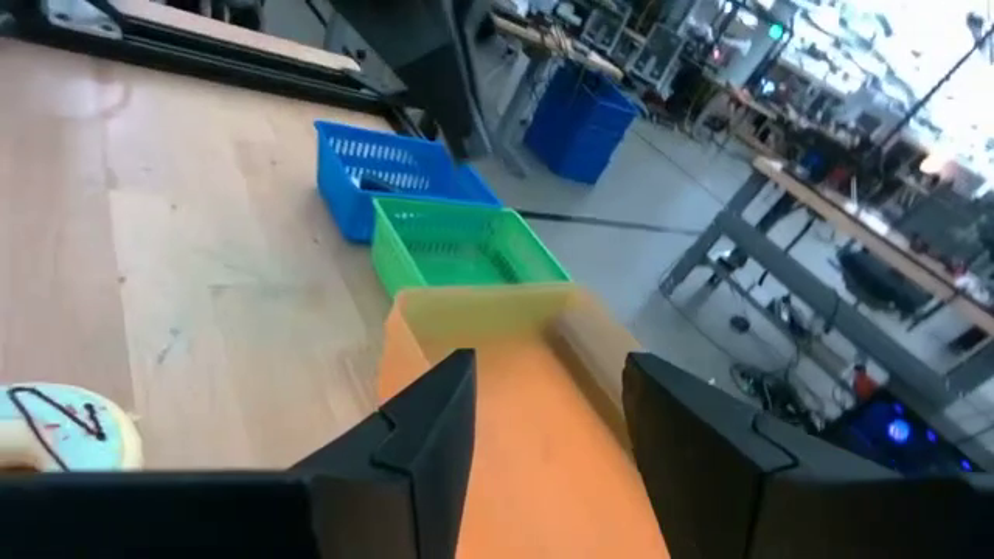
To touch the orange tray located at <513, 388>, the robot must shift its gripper 0.001 meters to the left, 0.153 meters down and 0.231 meters forward.
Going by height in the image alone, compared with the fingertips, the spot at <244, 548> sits lower.
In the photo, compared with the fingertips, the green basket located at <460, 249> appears higher.
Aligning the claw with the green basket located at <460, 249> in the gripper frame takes 0.048 meters to the left and 0.082 meters down.
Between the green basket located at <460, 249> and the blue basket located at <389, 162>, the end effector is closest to the green basket.
